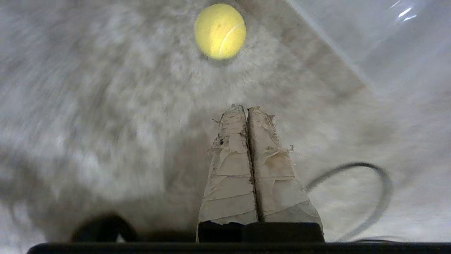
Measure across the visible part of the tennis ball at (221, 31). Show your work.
Physical size: about 6.4 cm
Edges: (194, 33), (246, 30)
Size in pixels = sqrt((246 - 194)^2 + (33 - 30)^2) = 52 px
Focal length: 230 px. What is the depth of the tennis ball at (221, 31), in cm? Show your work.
Distance from the camera = focal length * physical size / size in pixels = 230 * 6.4 / 52 = 28.3 cm
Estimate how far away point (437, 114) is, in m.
0.40
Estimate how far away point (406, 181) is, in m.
0.48
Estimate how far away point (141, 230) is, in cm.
53.3
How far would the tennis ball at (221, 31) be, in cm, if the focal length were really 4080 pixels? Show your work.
Distance from the camera = focal length * physical size / size in pixels = 4080 * 6.4 / 52 = 502.2 cm
